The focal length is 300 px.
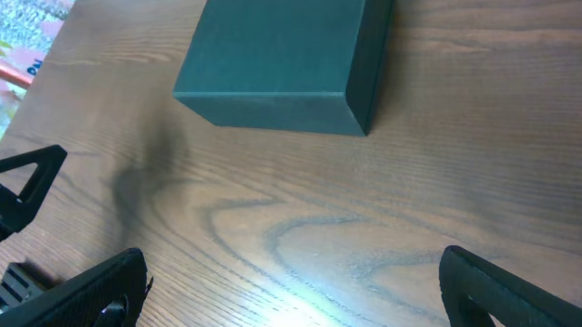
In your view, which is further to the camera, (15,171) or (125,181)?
(15,171)

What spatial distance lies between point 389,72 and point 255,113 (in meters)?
0.146

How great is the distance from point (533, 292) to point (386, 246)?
0.203m

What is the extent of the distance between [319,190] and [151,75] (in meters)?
0.381

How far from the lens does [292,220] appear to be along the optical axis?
0.309 meters

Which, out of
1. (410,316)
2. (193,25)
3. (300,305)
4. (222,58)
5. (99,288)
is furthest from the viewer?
(193,25)

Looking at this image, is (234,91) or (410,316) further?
(234,91)

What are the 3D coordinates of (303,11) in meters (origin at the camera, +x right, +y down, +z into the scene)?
(0.012, -0.141, 0.278)

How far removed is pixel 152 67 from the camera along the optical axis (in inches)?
20.36

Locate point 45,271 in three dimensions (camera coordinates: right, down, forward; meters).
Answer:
(-0.388, 0.171, 0.469)

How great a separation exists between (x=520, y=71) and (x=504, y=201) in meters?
0.115

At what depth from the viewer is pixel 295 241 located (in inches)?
11.82

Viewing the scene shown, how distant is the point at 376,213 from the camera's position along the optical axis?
0.274 m

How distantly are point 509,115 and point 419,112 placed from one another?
7.0 centimetres

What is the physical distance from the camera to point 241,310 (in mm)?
302

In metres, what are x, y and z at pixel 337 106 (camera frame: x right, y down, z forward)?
(0.038, -0.048, 0.253)

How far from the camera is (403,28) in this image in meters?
0.323

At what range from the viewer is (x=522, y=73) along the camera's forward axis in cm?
25.7

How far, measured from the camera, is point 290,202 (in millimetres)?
316

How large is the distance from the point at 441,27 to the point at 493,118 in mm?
113

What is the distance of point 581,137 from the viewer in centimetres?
22.5

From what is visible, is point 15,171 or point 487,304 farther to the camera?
point 15,171

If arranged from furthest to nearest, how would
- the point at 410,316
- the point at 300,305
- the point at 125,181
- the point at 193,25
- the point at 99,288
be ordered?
the point at 193,25 → the point at 125,181 → the point at 300,305 → the point at 410,316 → the point at 99,288
